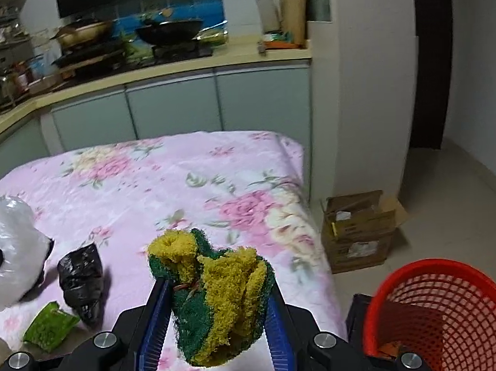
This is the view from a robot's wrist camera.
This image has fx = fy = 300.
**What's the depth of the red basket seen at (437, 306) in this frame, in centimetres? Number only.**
29.0

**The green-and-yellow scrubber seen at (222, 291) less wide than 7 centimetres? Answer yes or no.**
yes

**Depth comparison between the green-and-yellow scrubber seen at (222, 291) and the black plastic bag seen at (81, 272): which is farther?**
black plastic bag

